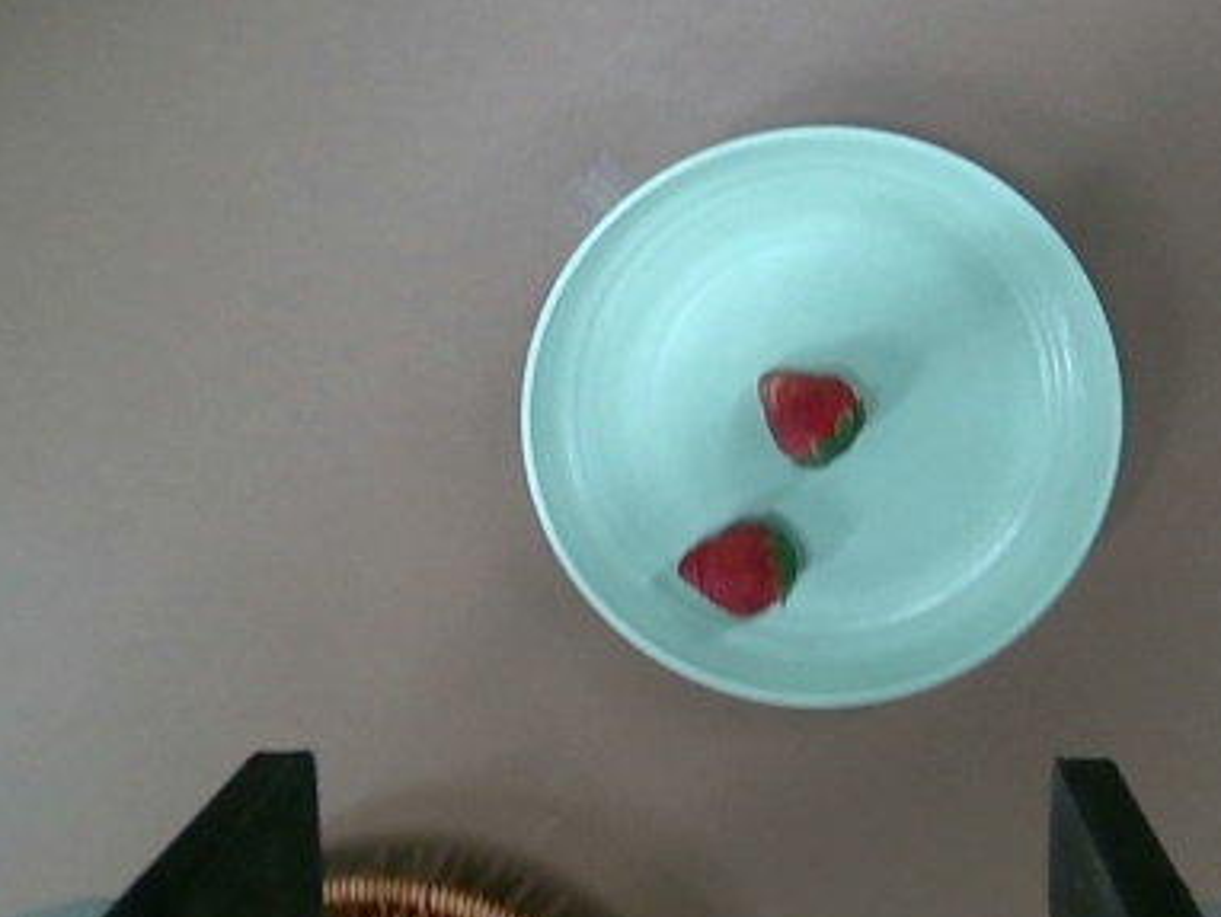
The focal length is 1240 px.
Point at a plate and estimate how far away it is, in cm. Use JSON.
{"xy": [982, 305], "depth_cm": 41.6}
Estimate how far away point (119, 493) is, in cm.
44.2
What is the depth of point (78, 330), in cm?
43.2
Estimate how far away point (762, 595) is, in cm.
41.5
